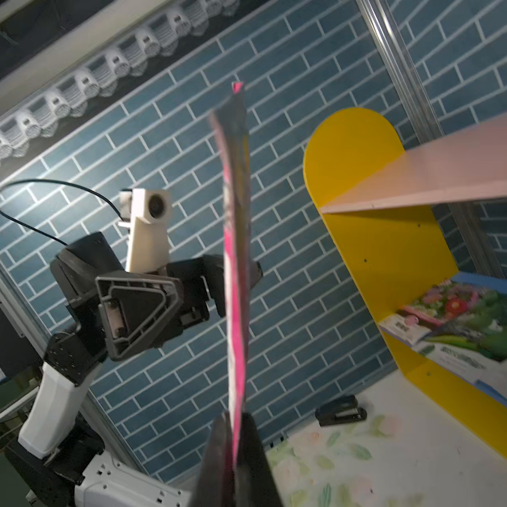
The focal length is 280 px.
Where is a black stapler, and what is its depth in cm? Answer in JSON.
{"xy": [341, 410], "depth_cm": 61.7}
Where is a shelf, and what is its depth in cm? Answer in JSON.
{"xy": [387, 246], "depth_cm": 57.6}
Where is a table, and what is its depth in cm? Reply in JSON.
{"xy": [431, 438], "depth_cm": 49.5}
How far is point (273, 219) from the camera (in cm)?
68.0
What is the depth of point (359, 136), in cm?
55.6
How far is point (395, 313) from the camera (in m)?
0.594
